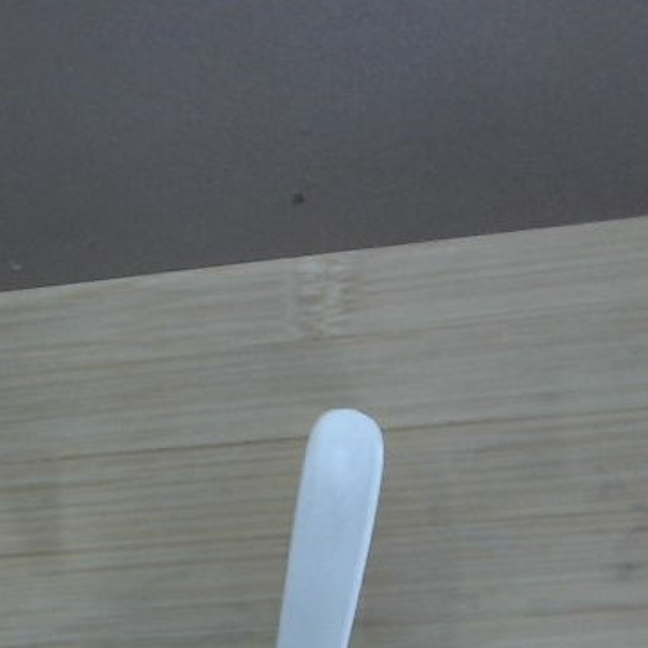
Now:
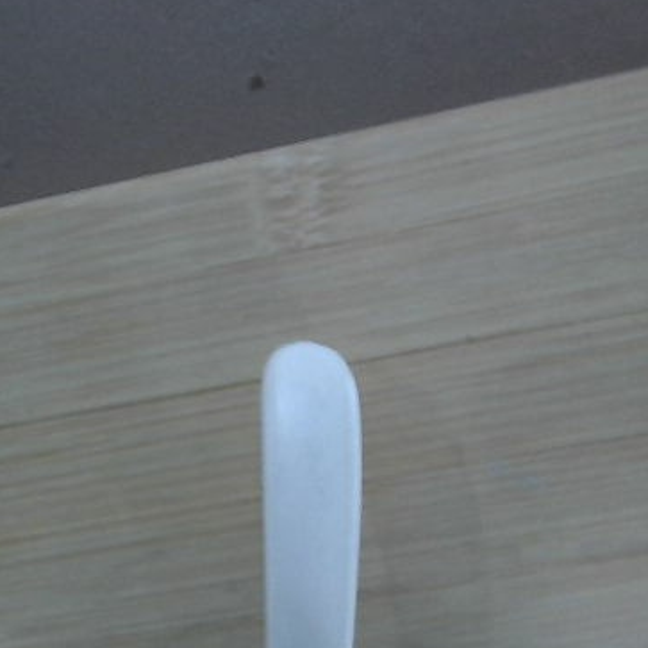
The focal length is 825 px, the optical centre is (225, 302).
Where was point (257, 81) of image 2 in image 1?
[299, 197]
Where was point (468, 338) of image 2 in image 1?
[450, 422]
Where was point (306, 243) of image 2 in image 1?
[326, 334]
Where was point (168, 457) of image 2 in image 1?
[200, 495]
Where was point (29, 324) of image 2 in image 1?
[99, 376]
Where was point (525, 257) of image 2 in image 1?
[501, 362]
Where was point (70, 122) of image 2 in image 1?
[145, 216]
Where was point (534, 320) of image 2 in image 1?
[504, 413]
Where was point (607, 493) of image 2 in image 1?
[554, 559]
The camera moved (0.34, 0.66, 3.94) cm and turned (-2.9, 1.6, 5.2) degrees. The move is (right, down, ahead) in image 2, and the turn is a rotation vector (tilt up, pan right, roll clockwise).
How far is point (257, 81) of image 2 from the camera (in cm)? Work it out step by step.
Same point in image 1: (299, 197)
Lens distortion: small
Corrected for the turn = (299, 197) rotated by (2.9, -1.6, -5.2) degrees = (265, 149)
Shift in y = 149 − 81 = 68 px
Pixels from centre = 149 − 302 = -153 px
Depth = (focal length × move down − pixels from centre × move ahead) / shift = (825 × 0.66 − (-153) × 3.94) / 68 = (544.5 − (-602.82)) / 68 = 1147.32 / 68 = 16.9 cm
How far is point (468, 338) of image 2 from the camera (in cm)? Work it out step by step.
Same point in image 1: (450, 422)
Lens distortion: small
Corrected for the turn = (450, 422) rotated by (2.9, -1.6, -5.2) degrees = (432, 359)
Shift in x = 432 − 468 = -36 px
Pixels from centre = 432 − 225 = 207 px
Depth = (focal length × move right − pixels from centre × move ahead) / shift = (825 × 0.34 − 207 × 3.94) / (-36) = (280.5 − 815.58) / (-36) = -535.08 / (-36) = 14.9 cm
